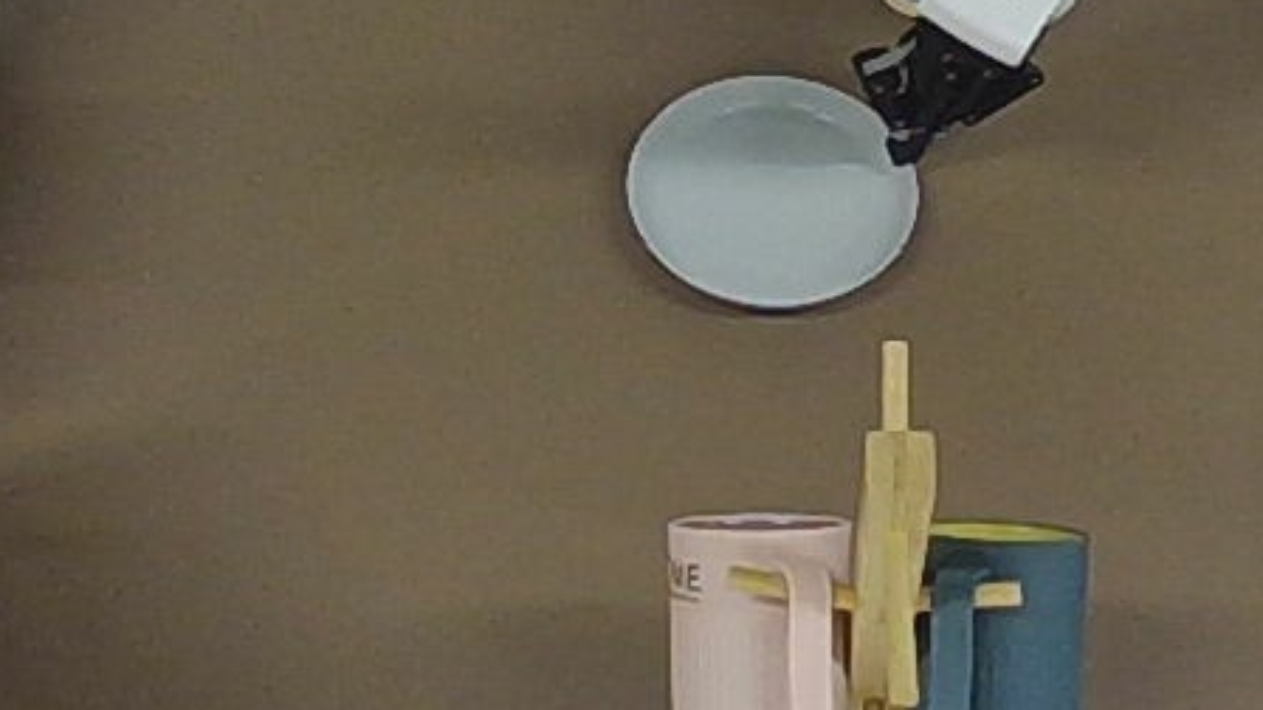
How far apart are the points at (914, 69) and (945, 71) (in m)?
0.020
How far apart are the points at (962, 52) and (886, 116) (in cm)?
8.0
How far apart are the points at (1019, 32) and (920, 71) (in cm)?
12.2
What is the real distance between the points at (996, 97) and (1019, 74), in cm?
2.0
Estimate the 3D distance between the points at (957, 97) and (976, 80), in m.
0.024
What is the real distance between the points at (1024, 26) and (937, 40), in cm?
9.1
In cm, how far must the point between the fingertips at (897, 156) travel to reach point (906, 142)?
2.8
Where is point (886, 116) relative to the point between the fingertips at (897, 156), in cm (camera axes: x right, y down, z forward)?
-1.2, -2.0, -6.9
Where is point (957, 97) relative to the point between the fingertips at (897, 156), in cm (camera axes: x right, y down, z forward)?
3.3, -3.3, -6.2
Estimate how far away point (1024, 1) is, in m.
0.931
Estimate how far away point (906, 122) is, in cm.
108.8
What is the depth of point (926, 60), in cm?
102.9
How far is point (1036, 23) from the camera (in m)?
0.930
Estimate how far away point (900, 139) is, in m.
1.104
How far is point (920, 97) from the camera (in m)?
1.073
